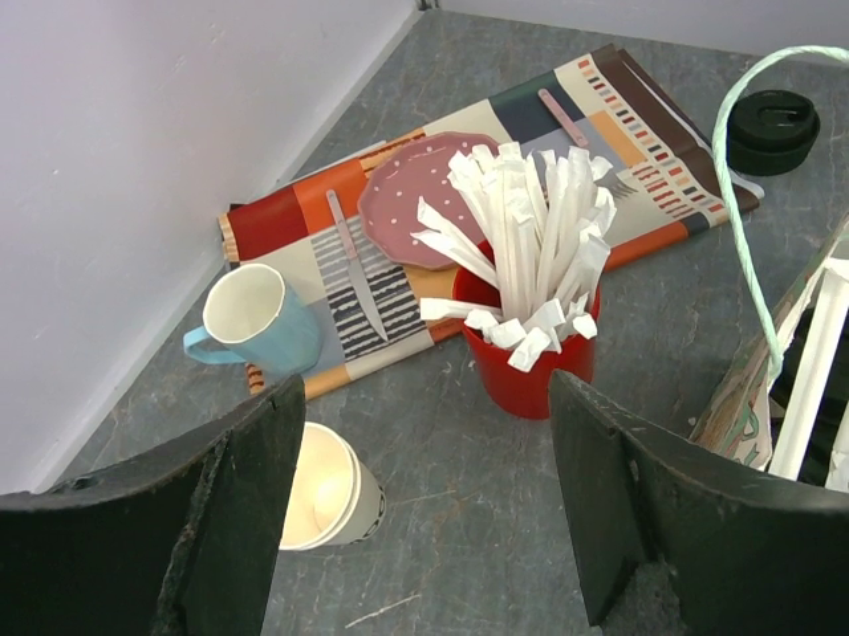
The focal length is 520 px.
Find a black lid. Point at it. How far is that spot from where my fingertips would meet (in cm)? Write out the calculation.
Where the fingertips would meet: pixel (426, 384), depth ≈ 14.9 cm
Black lid: pixel (774, 125), depth ≈ 51.8 cm
Ahead = object depth − fingertip depth = 51.8 − 14.9 = 36.9 cm
Right of the fingertips ≈ 34.6 cm
Down from the fingertips ≈ -21.5 cm
Total distance = √(ahead² + right² + down²) = √(36.9² + 34.6² + (-21.5)²) = 55.0 cm
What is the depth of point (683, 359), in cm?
47.4
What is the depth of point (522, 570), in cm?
42.5
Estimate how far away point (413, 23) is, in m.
0.809
